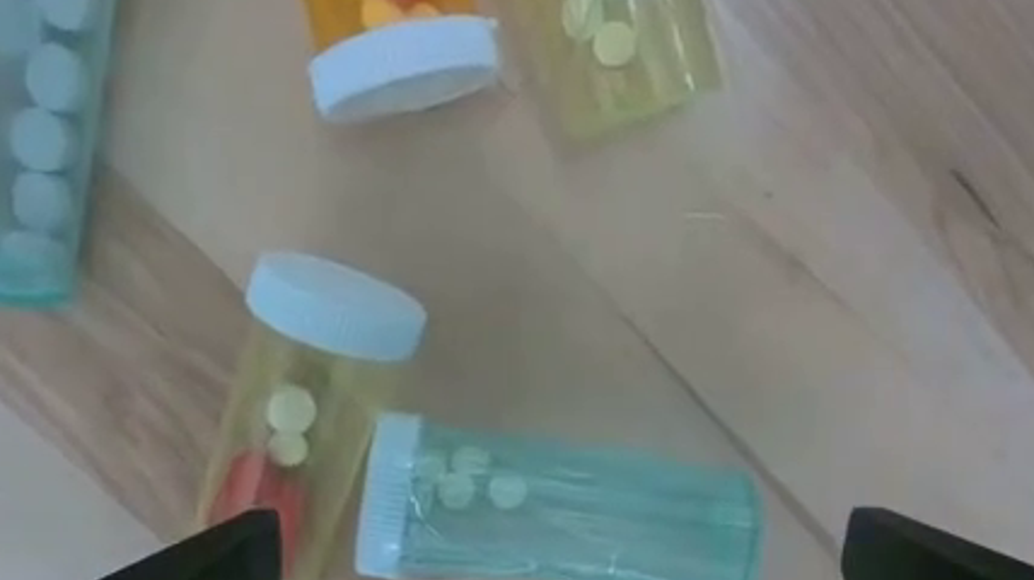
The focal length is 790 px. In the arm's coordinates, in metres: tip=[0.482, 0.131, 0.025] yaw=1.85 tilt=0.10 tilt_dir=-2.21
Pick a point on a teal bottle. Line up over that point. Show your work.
Teal bottle: pixel (559, 518)
Going straight down, the gripper lands at: (562, 483)
Offset right in the picture ≈ 0.000 m
Offset up in the picture ≈ -0.005 m
Picture right, in the arm's axes = (cos(yaw), sin(yaw)) = (cos(1.85), sin(1.85)) = (-0.276, 0.961)
Picture up, in the arm's axes = (-sin(yaw), cos(yaw)) = (-0.961, -0.276)
Move = offset right * picture right + offset up * picture up = 0.000 * (-0.276, 0.961) + (-0.005) * (-0.961, -0.276) = (0.005, 0.001) m
Goal = tip + move = (0.482, 0.131) + (0.005, 0.001) = (0.487, 0.132) m
Length of the move = sqrt(0.005^2 + 0.001^2) = 0.005 m
Lined up before the move (within 0.02 m)? 0.005 < 0.02, so yes
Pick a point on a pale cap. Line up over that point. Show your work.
Pale cap: pixel (337, 308)
Going straight down, the gripper lands at: (562, 483)
Offset right in the picture ≈ -0.033 m
Offset up in the picture ≈ 0.030 m
Picture right, in the arm's axes = (cos(yaw), sin(yaw)) = (cos(1.85), sin(1.85)) = (-0.276, 0.961)
Picture up, in the arm's axes = (-sin(yaw), cos(yaw)) = (-0.961, -0.276)
Move = offset right * picture right + offset up * picture up = -0.033 * (-0.276, 0.961) + 0.030 * (-0.961, -0.276) = (-0.020, -0.040) m
Goal = tip + move = (0.482, 0.131) + (-0.020, -0.040) = (0.462, 0.091) m
Length of the move = sqrt((-0.020)^2 + (-0.040)^2) = 0.045 m
Lined up before the move (within 0.02 m)? 0.045 >= 0.02, so no
